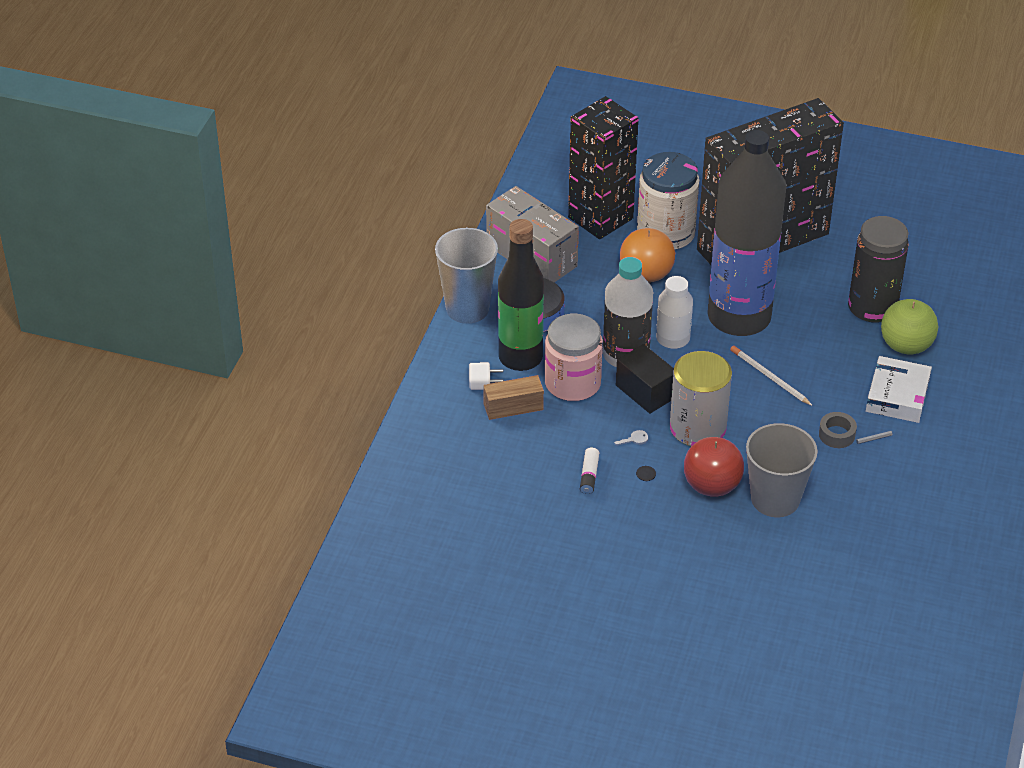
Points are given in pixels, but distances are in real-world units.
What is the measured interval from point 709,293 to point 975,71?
2.068 metres

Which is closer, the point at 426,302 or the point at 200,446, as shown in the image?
the point at 200,446

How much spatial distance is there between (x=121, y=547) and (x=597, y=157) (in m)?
1.315

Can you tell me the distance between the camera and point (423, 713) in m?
2.611

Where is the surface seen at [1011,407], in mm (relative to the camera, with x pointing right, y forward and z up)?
(660, 2960, -31)

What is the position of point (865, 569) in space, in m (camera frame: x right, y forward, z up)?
(0.436, 2.764, -0.229)

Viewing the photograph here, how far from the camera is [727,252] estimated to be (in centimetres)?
296.0

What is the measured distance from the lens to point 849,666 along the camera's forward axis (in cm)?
265.9

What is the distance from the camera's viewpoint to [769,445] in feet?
9.271

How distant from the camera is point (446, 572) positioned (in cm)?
276.1

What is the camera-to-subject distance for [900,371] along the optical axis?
2.968 m

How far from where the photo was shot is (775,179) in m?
2.891

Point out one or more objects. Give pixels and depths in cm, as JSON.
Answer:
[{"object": "box", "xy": [898, 389], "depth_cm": 294.5}, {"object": "jar", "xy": [669, 196], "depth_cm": 310.1}]

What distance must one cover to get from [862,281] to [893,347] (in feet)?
0.325

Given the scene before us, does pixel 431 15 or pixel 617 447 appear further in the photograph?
pixel 431 15

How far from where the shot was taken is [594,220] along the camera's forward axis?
3177 mm

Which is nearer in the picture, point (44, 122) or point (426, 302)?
point (44, 122)

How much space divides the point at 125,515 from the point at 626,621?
1532mm
